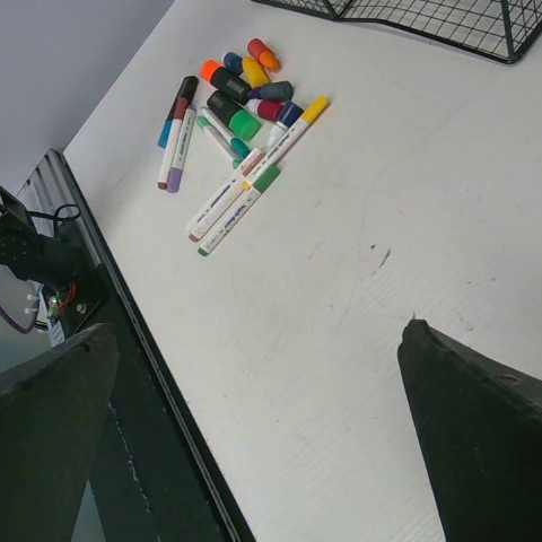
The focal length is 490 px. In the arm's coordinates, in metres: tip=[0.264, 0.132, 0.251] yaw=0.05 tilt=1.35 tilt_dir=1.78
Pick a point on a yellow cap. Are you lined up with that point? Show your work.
Yellow cap: pixel (318, 106)
Going straight down, the gripper lands at: (467, 419)
Gap right in the image: about -0.088 m
Gap up in the image: about 0.311 m
Image right, in the arm's axes = (cos(yaw), sin(yaw)) = (cos(0.05), sin(0.05)) = (0.999, 0.050)
Image up, in the arm's axes = (-sin(yaw), cos(yaw)) = (-0.050, 0.999)
Move = gap right * image right + gap up * image up = -0.088 * (0.999, 0.050) + 0.311 * (-0.050, 0.999) = (-0.103, 0.306) m
Target = tip + move = (0.264, 0.132) + (-0.103, 0.306) = (0.161, 0.438) m
Length of the move = sqrt((-0.103)^2 + 0.306^2) = 0.323 m
Lined up (within 0.02 m)? 0.323 >= 0.02, so no
